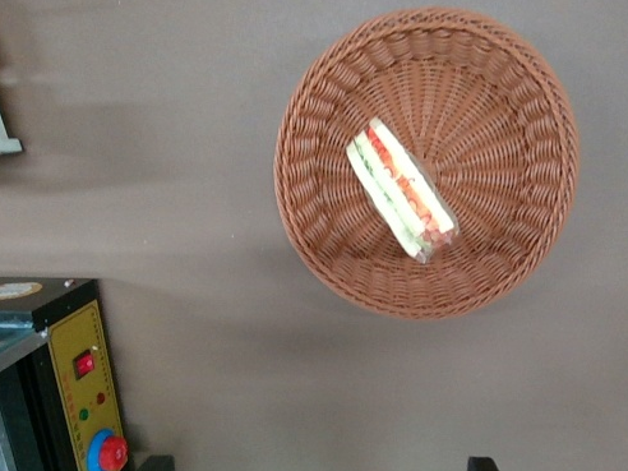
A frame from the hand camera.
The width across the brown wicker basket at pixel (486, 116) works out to 28.8 centimeters.
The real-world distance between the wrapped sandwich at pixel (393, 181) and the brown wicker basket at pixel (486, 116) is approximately 13.1 centimeters.
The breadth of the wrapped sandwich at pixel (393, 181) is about 5.3 centimeters.
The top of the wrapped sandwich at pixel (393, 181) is 12.7 centimeters above the table.
